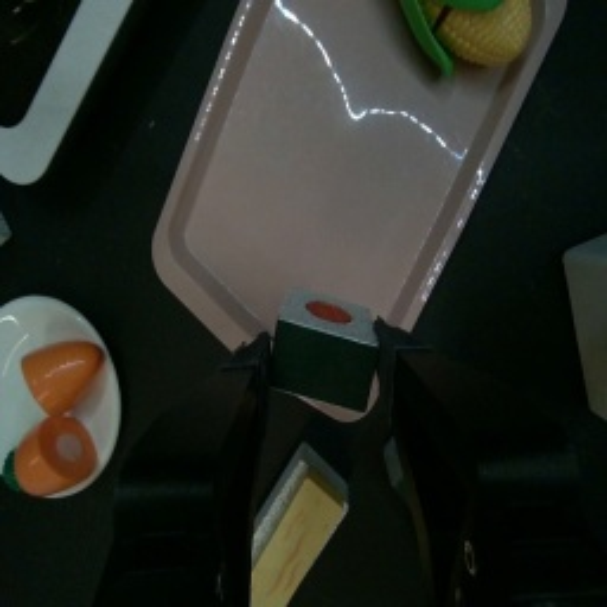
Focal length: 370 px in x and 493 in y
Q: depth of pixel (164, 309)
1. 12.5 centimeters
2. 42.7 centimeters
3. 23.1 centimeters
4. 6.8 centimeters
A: 3.
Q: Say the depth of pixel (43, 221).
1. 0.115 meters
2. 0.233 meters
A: 2.
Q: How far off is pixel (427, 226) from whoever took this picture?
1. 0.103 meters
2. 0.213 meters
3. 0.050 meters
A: 2.
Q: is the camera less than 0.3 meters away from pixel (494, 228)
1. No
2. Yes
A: 2.
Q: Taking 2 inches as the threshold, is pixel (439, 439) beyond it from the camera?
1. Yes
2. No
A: 1.
